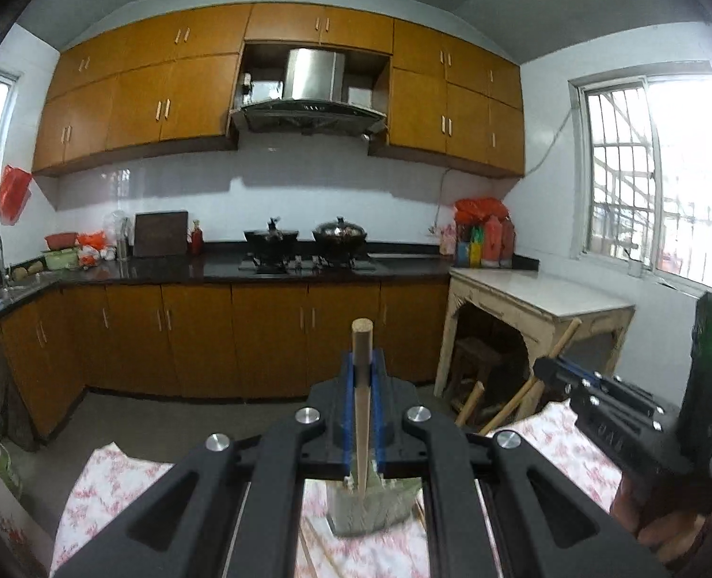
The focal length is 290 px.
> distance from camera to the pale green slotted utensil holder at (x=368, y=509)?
about 0.30 meters
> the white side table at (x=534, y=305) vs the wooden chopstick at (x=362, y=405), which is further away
the white side table
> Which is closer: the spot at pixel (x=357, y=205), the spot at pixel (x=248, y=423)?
the spot at pixel (x=248, y=423)
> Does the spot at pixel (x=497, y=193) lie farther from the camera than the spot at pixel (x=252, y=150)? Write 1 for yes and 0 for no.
1
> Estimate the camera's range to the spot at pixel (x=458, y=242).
about 2.04 meters
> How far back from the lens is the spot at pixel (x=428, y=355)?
about 1.72 meters
